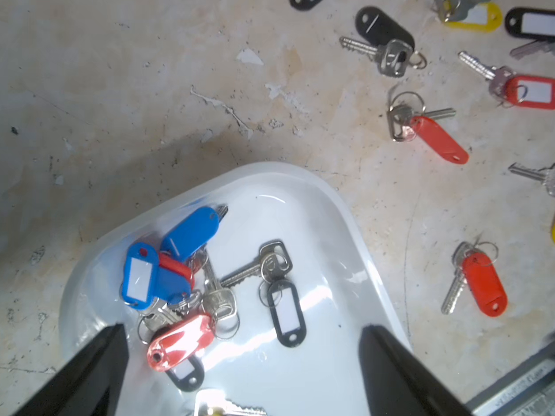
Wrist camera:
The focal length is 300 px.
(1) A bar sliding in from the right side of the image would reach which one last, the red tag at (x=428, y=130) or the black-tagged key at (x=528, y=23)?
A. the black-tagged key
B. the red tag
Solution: B
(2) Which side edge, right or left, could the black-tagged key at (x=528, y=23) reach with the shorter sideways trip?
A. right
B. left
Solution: A
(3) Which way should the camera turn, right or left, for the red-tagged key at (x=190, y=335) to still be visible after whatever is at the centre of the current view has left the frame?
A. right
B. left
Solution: B
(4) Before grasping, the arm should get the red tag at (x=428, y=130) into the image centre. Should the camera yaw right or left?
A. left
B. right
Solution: B
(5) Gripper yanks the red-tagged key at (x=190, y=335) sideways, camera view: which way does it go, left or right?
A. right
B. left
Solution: A
